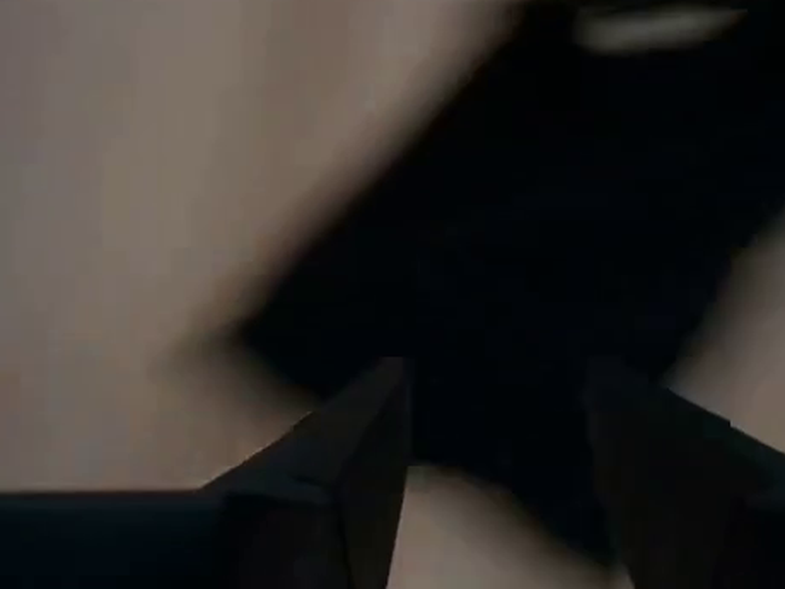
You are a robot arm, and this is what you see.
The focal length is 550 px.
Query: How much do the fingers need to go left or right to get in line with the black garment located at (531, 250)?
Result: Close to 2.2 centimetres to the right.
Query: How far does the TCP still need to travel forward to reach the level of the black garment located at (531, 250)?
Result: Something like 15.8 centimetres.
